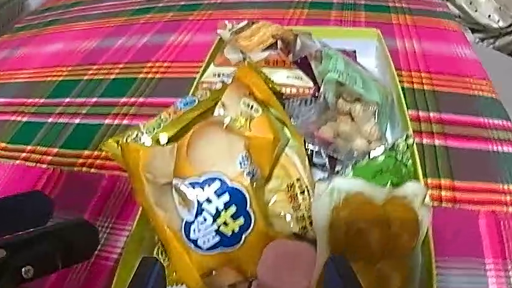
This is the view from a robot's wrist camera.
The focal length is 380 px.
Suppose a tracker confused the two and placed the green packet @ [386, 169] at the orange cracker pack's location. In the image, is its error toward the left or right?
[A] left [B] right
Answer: A
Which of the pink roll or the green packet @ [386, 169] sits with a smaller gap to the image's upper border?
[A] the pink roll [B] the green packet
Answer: B
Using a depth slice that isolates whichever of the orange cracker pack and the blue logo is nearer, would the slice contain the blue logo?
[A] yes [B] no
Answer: A
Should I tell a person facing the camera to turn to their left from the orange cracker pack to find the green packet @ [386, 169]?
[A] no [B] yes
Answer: B
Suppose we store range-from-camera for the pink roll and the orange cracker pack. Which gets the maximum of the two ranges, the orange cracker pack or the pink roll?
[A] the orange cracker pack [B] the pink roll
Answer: A
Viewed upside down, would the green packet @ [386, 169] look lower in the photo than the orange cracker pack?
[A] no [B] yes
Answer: A
